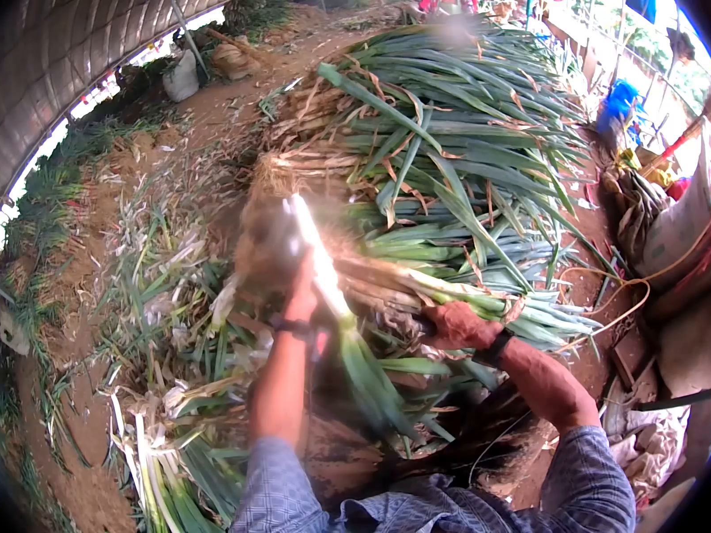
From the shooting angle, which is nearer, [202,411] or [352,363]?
[352,363]

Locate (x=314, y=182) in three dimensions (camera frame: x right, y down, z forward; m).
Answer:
(-0.122, -0.252, 0.788)

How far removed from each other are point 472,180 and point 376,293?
38.4 centimetres

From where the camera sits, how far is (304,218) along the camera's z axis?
0.541 m

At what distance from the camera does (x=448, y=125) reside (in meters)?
0.549

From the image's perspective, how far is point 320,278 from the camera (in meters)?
0.531

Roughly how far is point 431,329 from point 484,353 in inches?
4.10

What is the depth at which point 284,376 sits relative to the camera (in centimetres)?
38.2

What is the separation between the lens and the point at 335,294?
530 mm

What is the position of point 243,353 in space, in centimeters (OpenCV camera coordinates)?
(-36.9, 29.6, 82.6)

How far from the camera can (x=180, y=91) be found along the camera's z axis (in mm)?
2158

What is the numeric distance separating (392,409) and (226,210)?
1.163 m

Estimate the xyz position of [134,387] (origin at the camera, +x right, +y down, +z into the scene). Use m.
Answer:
(-1.074, 0.619, 0.913)

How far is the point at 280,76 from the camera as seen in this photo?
2067 millimetres

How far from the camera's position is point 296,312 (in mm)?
459

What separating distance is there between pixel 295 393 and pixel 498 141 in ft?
2.074

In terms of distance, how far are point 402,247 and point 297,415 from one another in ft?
1.398

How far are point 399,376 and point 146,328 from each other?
1122mm

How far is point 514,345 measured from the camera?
1.194 ft

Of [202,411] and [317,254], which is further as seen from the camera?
[202,411]
